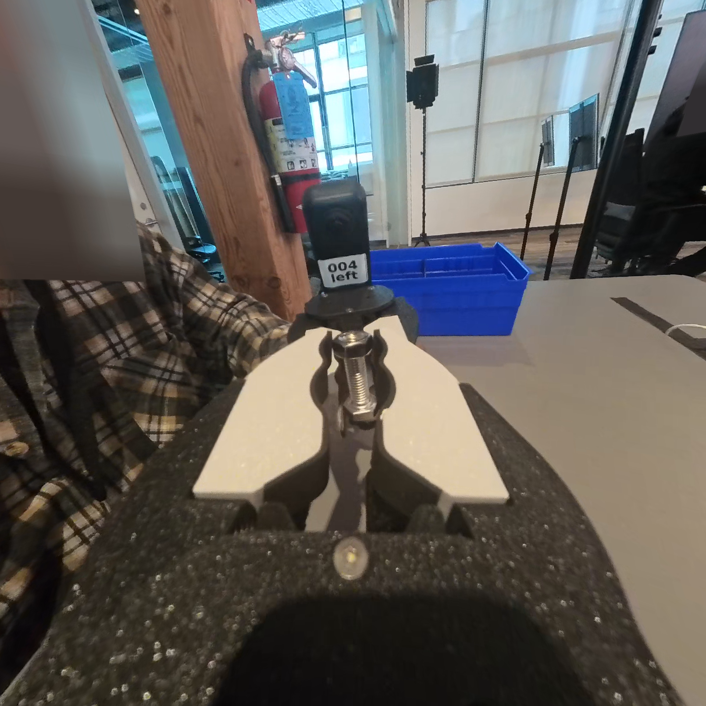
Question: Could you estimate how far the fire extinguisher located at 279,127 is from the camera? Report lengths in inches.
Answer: 25.2 inches or so.

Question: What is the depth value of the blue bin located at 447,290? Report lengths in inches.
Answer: Roughly 17.1 inches.

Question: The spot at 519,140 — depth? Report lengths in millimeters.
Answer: Roughly 4029 millimeters.

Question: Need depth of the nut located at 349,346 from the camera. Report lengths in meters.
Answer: It's about 0.131 meters away.

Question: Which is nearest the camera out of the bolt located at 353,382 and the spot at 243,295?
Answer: The bolt located at 353,382 is nearer the lens.

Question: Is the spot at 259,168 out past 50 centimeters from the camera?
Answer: yes

